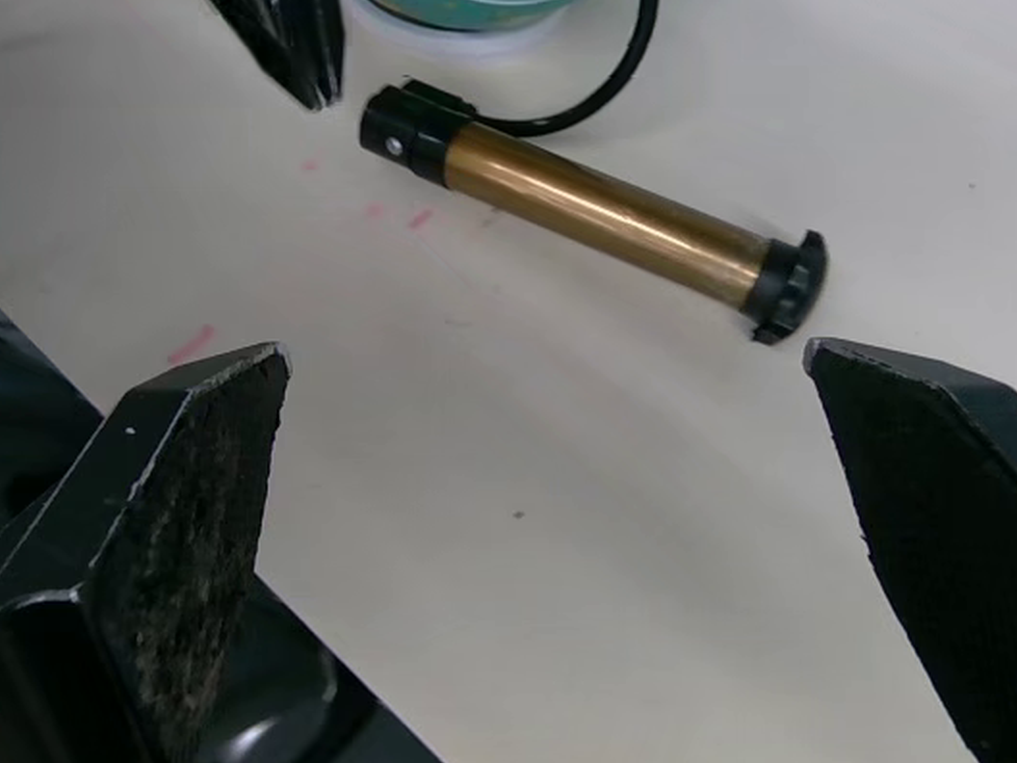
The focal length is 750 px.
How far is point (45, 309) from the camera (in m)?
0.28
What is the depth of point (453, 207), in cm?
31.1
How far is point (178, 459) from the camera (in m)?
0.07
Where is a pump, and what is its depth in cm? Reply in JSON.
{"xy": [601, 212], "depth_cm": 28.3}
